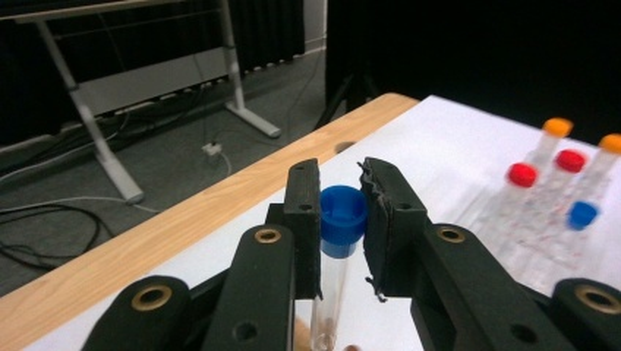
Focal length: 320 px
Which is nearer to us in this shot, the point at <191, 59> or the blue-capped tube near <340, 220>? blue-capped tube near <340, 220>
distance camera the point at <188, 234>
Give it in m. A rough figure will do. 0.40
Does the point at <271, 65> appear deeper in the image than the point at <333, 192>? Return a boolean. true
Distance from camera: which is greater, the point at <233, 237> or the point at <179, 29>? point at <179, 29>
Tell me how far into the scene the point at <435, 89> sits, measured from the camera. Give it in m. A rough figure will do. 1.20
